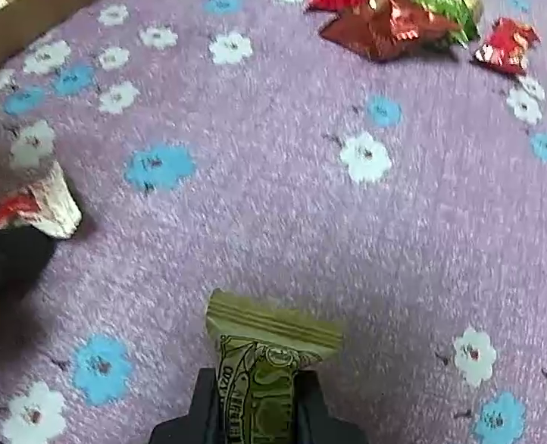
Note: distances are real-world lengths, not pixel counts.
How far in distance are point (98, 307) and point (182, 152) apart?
74 mm

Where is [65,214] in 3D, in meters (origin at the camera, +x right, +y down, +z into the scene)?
(-0.074, -0.004, 0.155)

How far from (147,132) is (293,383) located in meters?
0.133

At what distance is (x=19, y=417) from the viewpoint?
0.416 feet

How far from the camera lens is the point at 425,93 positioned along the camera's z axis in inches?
8.72

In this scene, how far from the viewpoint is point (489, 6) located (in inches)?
11.24

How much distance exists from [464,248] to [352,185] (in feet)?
0.168

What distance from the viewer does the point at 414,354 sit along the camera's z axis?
148mm

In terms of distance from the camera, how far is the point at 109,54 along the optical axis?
22.4 cm

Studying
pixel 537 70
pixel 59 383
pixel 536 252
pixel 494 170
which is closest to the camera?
pixel 59 383

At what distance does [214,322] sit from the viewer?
108mm

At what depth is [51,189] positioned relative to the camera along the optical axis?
0.161m

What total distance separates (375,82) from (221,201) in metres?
0.105

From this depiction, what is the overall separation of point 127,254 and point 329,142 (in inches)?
3.78

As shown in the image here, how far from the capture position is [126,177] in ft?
0.597

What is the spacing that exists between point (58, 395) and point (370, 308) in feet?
0.359

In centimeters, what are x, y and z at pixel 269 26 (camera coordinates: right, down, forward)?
(-0.2, -10.9, 24.4)

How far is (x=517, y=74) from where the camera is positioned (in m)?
0.241

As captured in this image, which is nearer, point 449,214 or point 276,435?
point 276,435

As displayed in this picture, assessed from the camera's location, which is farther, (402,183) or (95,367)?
(402,183)

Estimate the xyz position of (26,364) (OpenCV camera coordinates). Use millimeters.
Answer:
(-84, 47, 137)

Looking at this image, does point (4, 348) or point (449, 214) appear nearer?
point (4, 348)

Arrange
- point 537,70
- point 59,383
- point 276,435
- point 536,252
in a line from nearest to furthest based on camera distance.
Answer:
point 276,435 → point 59,383 → point 536,252 → point 537,70
